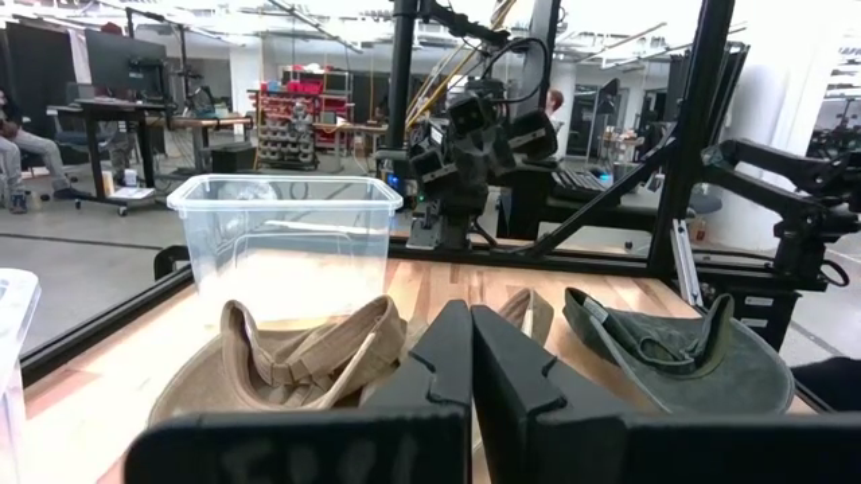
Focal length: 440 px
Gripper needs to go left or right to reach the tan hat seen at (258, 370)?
Left
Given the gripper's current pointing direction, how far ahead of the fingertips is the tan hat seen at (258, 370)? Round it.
22 centimetres
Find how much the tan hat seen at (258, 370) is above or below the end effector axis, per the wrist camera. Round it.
Down 17 centimetres
